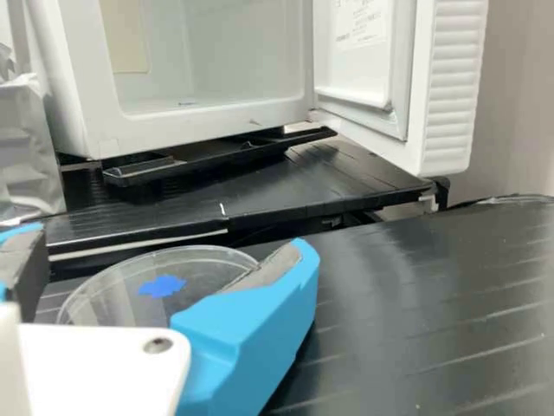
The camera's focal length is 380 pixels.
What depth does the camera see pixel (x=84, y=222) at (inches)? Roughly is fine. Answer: 13
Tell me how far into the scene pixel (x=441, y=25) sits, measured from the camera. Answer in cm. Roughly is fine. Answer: 22
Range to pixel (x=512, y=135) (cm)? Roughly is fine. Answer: 34
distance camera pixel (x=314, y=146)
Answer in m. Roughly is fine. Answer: 0.54
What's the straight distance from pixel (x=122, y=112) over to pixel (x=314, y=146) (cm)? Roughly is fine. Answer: 27
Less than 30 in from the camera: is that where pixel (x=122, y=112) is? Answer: Yes.
